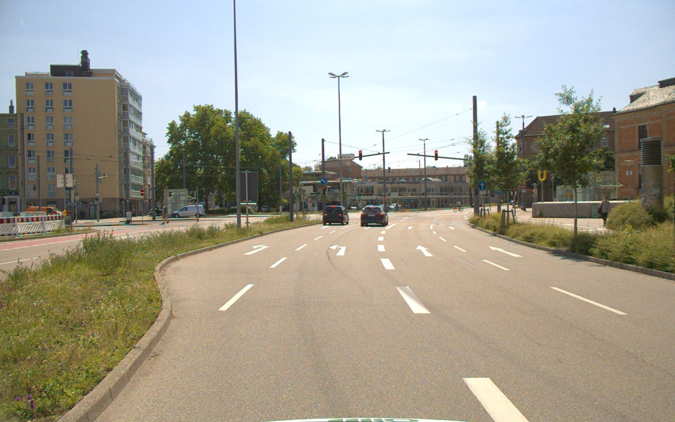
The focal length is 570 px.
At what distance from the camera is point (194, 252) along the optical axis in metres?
18.1

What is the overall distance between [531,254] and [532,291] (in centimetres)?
884

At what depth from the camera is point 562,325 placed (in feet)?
24.9

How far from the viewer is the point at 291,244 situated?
23.6m

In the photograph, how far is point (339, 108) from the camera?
194 feet

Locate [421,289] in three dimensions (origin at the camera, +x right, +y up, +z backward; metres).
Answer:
(1.50, -1.49, -10.83)

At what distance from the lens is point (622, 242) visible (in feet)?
50.3

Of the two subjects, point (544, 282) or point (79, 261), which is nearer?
point (544, 282)

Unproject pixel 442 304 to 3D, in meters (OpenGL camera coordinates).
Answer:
(1.59, -1.49, -9.13)

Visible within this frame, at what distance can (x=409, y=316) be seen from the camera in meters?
8.05

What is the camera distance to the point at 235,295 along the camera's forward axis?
9954 millimetres

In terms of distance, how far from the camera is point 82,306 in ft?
28.4

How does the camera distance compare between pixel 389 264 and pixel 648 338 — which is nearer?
pixel 648 338

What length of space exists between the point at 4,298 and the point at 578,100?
1824cm

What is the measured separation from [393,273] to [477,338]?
21.7 ft

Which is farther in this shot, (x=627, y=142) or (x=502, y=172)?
(x=627, y=142)

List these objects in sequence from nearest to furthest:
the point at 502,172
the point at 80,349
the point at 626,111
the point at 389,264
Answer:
the point at 80,349, the point at 389,264, the point at 502,172, the point at 626,111

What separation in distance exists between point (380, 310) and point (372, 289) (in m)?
2.20

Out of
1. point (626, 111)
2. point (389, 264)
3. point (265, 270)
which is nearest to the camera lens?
point (265, 270)

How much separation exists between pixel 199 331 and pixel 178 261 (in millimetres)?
9529

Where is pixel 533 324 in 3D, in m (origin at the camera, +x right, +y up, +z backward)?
(2.54, -1.48, -7.57)

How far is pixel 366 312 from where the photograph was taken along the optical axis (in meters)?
8.43

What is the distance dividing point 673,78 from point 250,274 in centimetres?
6484
